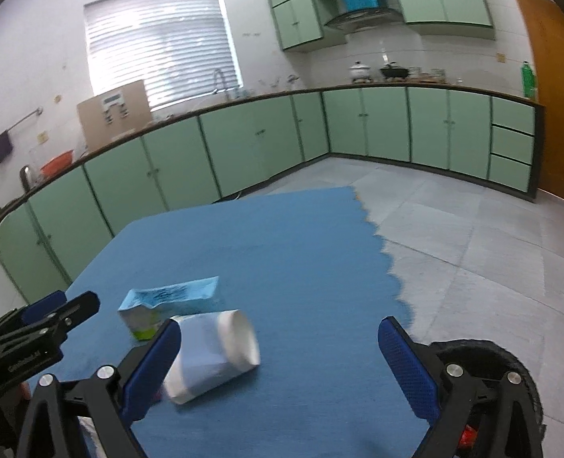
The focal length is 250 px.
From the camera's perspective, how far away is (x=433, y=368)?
6.3cm

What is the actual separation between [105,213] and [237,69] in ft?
6.251

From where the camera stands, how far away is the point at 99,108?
4.041 ft

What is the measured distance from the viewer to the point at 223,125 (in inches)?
67.37

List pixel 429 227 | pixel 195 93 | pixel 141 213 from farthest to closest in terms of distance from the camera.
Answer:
pixel 195 93 > pixel 141 213 > pixel 429 227

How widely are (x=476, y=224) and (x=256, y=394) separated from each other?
1.482 m

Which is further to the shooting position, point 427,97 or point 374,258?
point 427,97

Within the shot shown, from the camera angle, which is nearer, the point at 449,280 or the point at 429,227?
the point at 449,280

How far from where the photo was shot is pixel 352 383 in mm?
150

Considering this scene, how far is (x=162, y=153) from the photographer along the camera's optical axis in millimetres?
1478

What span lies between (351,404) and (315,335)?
7.1cm

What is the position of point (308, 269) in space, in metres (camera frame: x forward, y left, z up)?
(0.273, -0.030, -0.045)

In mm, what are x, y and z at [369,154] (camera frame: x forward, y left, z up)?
(2242, -852, 741)

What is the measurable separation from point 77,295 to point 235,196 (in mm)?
1707

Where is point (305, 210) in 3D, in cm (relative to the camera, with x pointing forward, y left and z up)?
(40.0, -3.9, 3.1)

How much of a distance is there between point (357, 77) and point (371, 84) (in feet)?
1.103

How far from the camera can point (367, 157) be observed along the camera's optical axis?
227.2 cm

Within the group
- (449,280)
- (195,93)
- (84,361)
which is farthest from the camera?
(195,93)

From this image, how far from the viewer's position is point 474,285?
2.491 feet

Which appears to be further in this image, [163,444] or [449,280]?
[449,280]

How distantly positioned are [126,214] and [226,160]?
83.9 centimetres

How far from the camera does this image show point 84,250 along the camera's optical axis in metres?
1.210

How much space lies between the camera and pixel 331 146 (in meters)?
2.544
